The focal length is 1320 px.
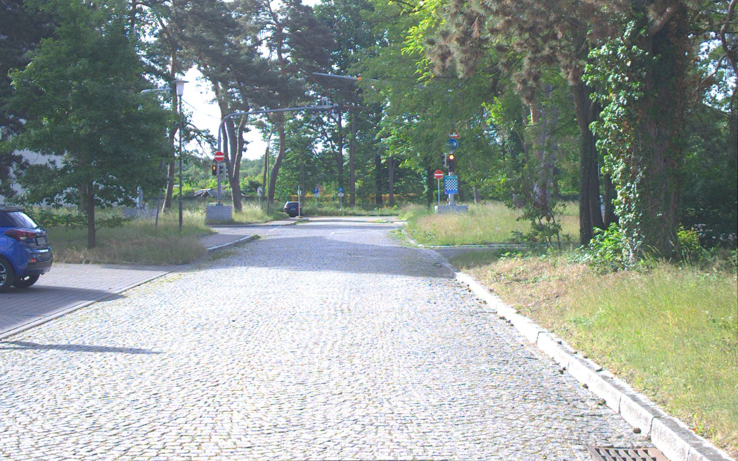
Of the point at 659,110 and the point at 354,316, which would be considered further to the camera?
the point at 659,110

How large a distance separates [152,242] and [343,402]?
2748cm

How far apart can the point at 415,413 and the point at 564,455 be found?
151 cm

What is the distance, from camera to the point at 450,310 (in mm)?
17940

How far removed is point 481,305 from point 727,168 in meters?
12.1

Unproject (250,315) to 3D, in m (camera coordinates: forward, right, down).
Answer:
(16.77, -1.49, 1.13)

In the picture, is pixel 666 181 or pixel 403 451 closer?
pixel 403 451

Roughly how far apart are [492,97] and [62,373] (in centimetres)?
1866

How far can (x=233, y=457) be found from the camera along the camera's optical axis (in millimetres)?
7861

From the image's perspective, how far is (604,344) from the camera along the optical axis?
1223 cm

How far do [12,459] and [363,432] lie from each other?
226 cm

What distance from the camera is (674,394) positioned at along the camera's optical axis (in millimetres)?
9401

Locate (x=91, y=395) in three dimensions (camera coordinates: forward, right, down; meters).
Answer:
(10.23, -2.14, 1.31)

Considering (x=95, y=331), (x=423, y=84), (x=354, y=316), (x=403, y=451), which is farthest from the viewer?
(x=423, y=84)

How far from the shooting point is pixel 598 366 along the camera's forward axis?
11495mm

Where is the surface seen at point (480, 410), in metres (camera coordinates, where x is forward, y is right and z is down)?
(9.61, 0.83, 1.33)

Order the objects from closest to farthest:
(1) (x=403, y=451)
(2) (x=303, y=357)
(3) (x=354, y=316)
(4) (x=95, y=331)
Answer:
(1) (x=403, y=451) < (2) (x=303, y=357) < (4) (x=95, y=331) < (3) (x=354, y=316)

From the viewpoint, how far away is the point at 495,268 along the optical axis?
24499 millimetres

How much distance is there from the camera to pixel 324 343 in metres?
13.6

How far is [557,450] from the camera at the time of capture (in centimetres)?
830

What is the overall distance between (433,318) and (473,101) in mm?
14628

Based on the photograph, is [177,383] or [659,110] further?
[659,110]

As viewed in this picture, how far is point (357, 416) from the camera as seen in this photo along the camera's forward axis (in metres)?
9.29
